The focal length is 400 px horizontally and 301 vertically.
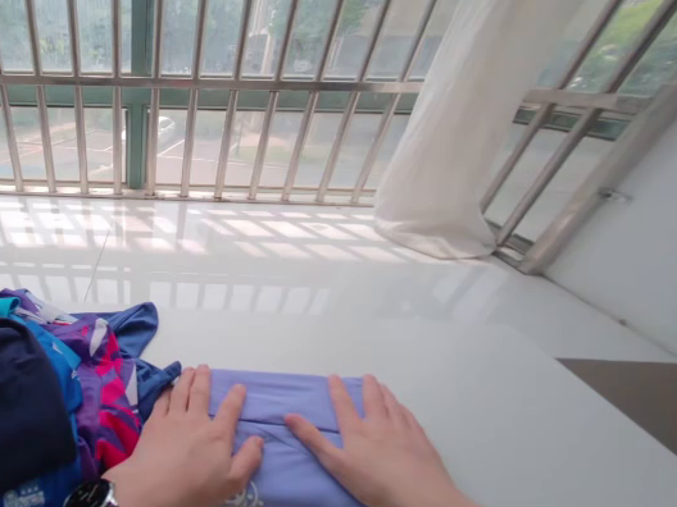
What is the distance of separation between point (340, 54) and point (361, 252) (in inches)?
24.15

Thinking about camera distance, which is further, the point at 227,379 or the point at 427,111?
the point at 427,111

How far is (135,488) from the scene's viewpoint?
0.271 m

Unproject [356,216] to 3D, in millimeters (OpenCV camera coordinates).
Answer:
(41, -134, 1228)

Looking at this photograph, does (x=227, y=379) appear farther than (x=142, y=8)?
No

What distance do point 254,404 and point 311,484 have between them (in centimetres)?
9.0

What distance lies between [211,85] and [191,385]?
910mm

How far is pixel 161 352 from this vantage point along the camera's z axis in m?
1.655

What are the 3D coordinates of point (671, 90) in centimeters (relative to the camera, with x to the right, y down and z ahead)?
(45.6, -33.4, 86.5)

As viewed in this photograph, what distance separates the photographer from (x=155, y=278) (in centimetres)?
136.4

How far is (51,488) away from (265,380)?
0.814 ft

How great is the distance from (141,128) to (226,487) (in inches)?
41.53

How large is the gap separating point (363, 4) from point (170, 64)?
0.446 meters

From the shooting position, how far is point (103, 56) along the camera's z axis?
2.782ft

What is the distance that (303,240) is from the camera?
1.033 metres

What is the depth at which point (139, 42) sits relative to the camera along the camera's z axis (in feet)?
2.752

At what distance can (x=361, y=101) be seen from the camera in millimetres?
1137

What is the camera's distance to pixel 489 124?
1.051 m

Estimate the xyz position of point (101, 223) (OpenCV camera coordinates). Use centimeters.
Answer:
(-69.1, -11.5, 108.3)

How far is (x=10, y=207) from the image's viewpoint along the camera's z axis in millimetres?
943
